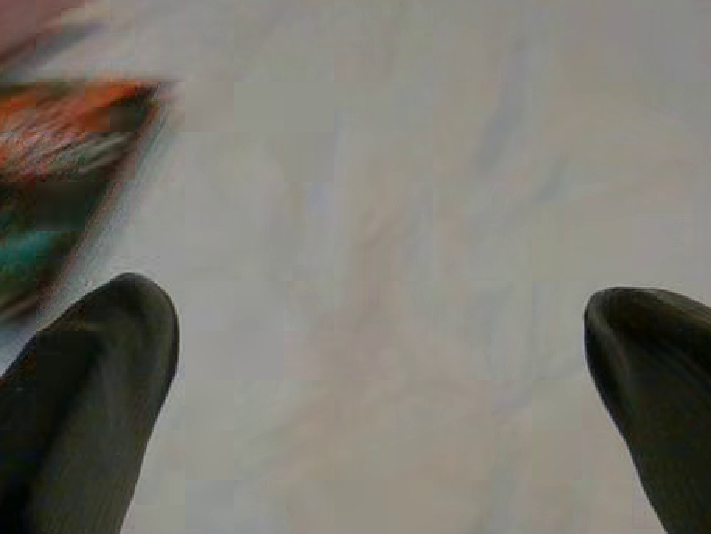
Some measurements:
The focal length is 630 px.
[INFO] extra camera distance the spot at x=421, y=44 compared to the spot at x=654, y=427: 0.39 metres.
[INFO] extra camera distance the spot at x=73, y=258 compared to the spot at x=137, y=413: 0.20 metres.
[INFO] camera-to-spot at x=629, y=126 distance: 0.40 metres.
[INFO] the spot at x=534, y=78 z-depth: 0.44 metres.
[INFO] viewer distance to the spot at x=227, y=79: 0.41 metres.
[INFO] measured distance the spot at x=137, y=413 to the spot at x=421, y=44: 0.44 metres.
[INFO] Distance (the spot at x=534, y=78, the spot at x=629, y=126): 0.08 metres.
